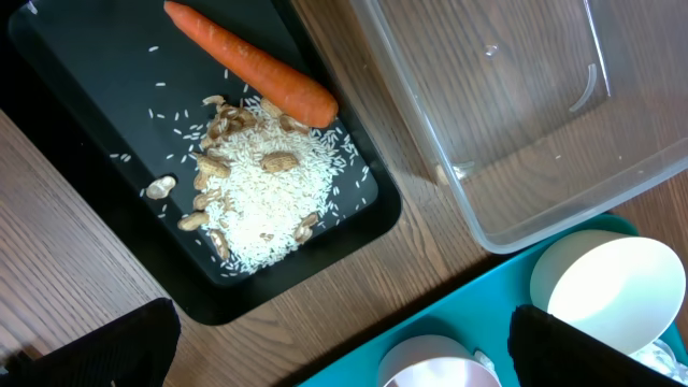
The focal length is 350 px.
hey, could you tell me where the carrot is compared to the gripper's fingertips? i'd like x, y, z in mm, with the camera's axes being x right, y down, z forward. (-27, -98, 143)
